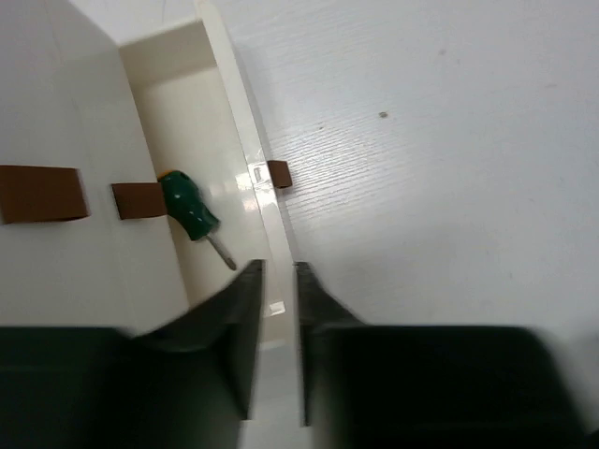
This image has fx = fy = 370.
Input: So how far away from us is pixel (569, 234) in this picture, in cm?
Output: Roughly 31.6 centimetres from the viewpoint.
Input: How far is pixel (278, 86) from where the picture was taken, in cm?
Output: Depth: 32.5 centimetres.
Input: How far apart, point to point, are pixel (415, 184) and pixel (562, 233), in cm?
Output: It's about 13.4 centimetres.
